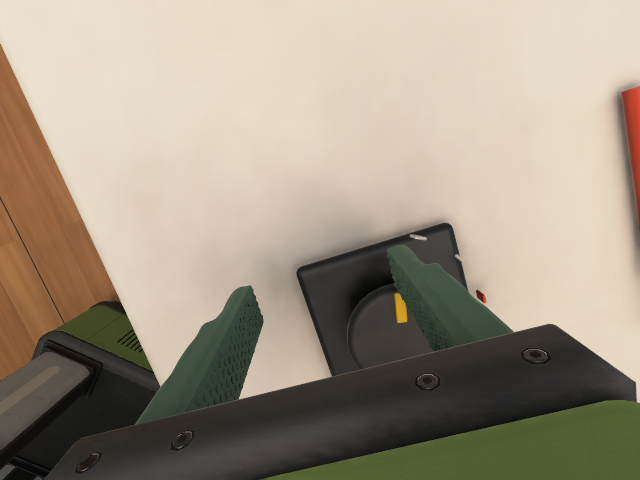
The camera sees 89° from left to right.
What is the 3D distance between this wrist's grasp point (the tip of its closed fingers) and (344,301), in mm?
33

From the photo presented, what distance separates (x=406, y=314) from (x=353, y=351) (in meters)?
0.04

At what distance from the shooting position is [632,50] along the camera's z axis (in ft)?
0.62

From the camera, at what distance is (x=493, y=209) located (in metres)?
0.21

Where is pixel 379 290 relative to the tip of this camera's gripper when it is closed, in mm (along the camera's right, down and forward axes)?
(32, 3, 3)

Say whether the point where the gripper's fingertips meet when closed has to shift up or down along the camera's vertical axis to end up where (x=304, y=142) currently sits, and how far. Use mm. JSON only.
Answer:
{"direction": "up", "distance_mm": 86}

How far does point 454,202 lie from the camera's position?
0.680ft

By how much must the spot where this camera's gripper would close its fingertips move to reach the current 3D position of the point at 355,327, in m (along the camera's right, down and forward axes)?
(0.018, 0.024, 0.003)

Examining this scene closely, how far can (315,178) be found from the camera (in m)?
0.21

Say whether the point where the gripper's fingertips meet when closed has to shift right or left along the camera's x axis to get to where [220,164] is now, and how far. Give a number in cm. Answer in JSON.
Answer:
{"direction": "left", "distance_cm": 6.4}

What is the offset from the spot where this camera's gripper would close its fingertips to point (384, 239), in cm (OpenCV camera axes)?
(4.0, -2.6, 2.9)

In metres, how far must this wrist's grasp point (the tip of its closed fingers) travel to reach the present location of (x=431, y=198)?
0.09

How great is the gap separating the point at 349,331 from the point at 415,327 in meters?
0.04

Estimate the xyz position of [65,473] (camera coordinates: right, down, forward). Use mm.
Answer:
(-52, 47, 66)

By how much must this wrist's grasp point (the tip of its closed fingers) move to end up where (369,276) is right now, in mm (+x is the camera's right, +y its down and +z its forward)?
(29, -3, 24)

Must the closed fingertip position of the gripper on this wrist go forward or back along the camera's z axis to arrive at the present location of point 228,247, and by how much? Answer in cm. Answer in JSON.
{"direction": "forward", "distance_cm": 3.1}

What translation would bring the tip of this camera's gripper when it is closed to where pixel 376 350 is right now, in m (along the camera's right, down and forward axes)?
(0.031, 0.038, 0.005)

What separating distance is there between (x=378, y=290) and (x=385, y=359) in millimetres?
41

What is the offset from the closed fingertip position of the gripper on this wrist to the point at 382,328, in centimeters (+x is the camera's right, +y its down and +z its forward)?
(3.4, 2.5, 0.2)

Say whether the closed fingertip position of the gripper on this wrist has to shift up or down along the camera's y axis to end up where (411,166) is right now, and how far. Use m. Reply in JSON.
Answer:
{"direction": "up", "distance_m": 0.072}
